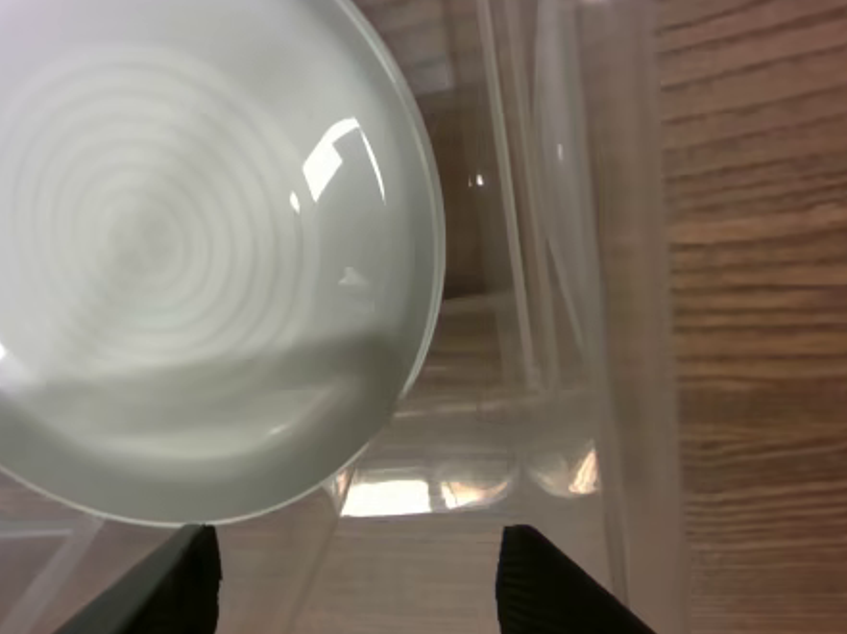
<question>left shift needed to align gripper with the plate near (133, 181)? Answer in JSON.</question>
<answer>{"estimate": true}</answer>
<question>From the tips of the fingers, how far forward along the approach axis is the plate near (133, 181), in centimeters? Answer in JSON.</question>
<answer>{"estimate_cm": 13.0}</answer>
